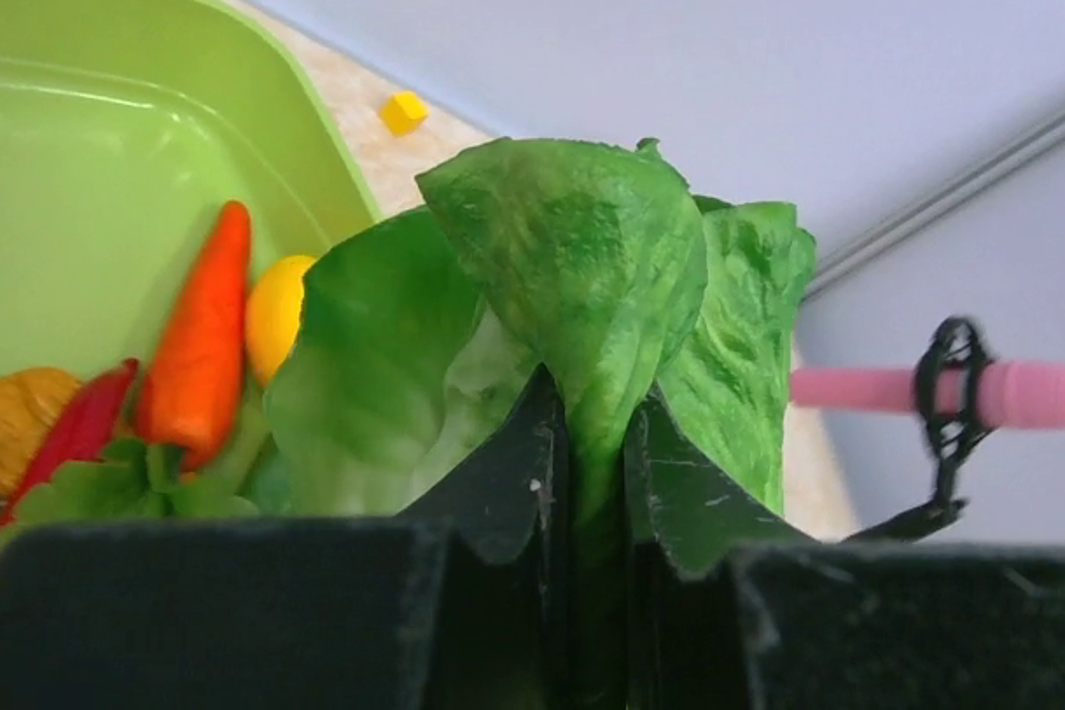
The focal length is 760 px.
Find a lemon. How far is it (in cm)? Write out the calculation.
Pixel: (271, 308)
Edges: (257, 377), (286, 258)
Apparent span = sqrt((286 - 257)^2 + (377 - 258)^2) = 122 px
Actual span: about 6.6 cm
Depth = focal length * actual span / apparent span = 760 * 6.6 / 122 = 41.1 cm
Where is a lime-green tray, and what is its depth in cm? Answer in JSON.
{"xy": [76, 105], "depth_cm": 42.6}
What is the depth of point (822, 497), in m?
0.805
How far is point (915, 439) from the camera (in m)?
0.867
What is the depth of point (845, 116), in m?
0.805
